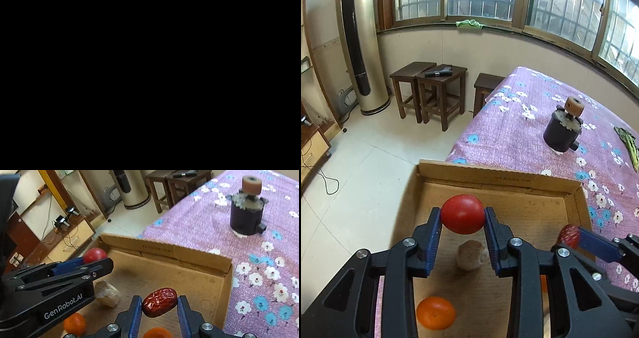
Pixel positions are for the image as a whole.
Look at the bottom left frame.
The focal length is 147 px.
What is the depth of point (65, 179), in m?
1.276
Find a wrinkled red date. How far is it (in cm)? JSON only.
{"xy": [160, 302], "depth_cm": 11.6}
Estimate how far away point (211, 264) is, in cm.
16.9
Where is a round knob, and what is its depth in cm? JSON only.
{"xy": [252, 186], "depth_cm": 16.3}
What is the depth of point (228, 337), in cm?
7.1
